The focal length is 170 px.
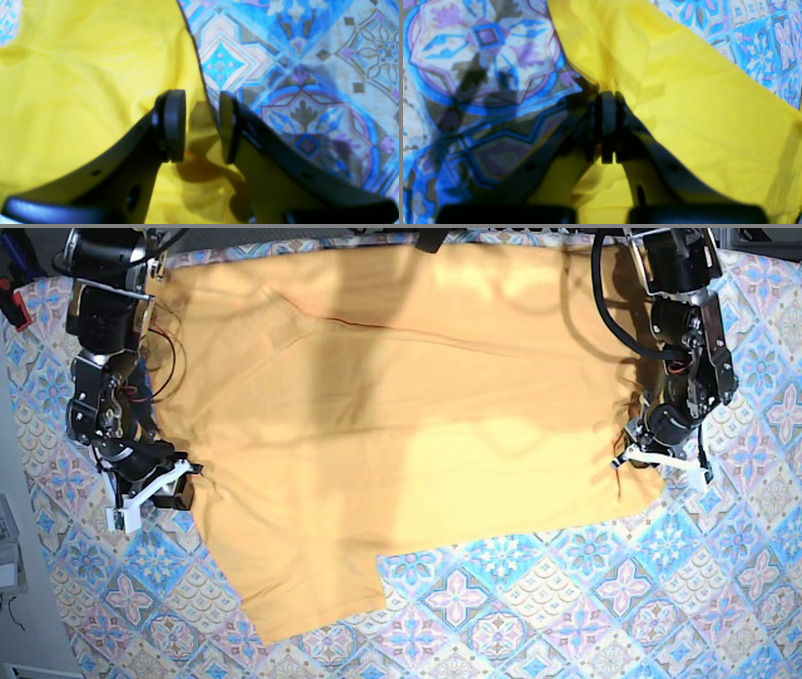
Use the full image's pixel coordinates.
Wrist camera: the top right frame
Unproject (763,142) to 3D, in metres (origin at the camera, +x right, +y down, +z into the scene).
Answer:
(0.216, 0.039, 0.229)

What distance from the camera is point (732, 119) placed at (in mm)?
195

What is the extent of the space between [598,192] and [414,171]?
11.1cm

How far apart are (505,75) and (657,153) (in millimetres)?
97

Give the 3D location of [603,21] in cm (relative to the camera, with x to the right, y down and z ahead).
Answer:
(-0.2, -6.5, 11.9)

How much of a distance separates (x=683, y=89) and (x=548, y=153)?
14.0 centimetres

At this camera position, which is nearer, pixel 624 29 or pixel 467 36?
pixel 467 36

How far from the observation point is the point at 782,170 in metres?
0.262

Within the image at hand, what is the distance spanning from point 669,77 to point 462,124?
0.515ft

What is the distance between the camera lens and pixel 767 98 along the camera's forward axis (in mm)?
221

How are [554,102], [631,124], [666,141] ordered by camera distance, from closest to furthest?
[631,124], [554,102], [666,141]

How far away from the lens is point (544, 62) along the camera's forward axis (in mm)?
111

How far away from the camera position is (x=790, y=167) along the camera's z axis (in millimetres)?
273

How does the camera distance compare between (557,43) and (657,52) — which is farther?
(657,52)

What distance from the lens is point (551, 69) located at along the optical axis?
113mm

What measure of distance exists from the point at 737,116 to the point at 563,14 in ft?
0.705

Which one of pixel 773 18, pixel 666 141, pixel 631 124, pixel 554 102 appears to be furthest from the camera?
pixel 773 18

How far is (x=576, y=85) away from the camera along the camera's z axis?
0.121m

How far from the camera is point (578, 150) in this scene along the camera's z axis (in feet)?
0.297

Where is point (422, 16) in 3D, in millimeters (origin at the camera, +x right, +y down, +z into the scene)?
(-96, -51, 85)

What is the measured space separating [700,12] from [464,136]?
21.4 cm

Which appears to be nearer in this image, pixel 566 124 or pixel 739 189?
pixel 566 124

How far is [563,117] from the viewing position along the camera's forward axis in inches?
4.69
